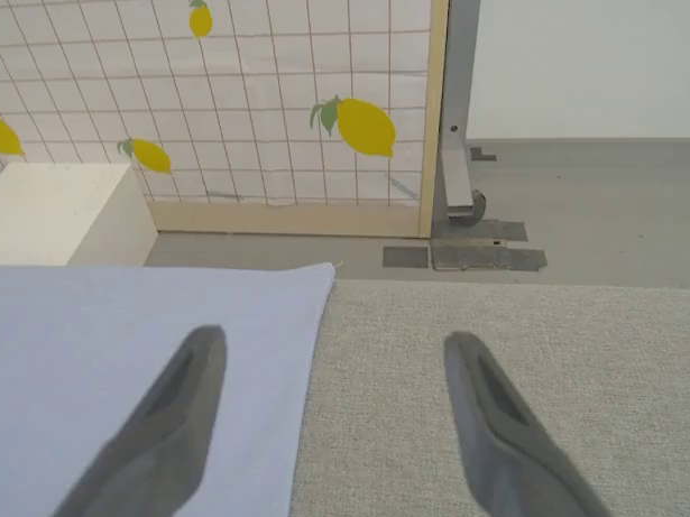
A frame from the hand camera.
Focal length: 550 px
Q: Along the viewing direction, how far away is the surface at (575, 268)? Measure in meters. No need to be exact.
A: 0.83 m.
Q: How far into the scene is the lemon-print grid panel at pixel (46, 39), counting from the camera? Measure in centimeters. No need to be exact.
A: 74 cm.
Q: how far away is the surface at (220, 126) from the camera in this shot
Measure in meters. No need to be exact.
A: 0.80 m.
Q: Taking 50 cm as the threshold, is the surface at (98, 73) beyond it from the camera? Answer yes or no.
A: Yes.
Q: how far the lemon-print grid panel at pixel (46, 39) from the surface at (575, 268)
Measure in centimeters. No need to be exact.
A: 81 cm.
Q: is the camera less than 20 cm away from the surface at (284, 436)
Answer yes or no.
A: No.
